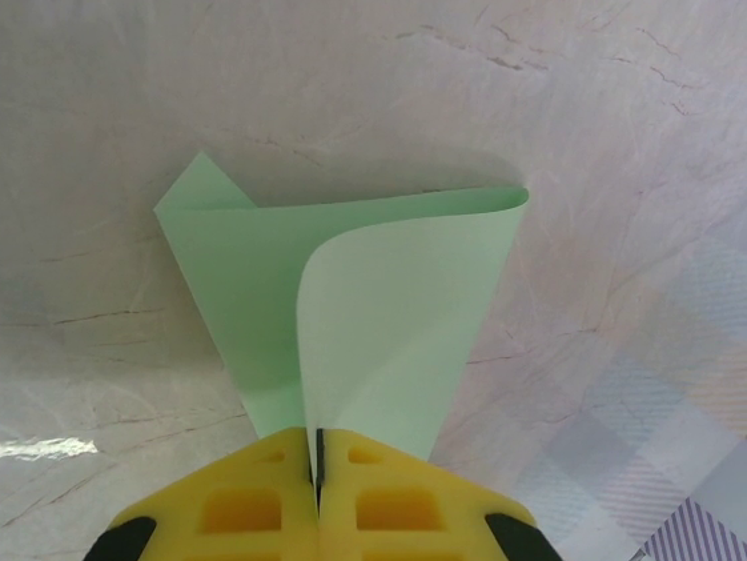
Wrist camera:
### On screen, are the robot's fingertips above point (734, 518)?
yes

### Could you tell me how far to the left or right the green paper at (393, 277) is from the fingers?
0.017 m to the right

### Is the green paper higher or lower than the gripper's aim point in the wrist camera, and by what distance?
0.018 m up

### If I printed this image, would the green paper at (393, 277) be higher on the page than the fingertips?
yes

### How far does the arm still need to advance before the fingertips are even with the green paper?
0.034 m

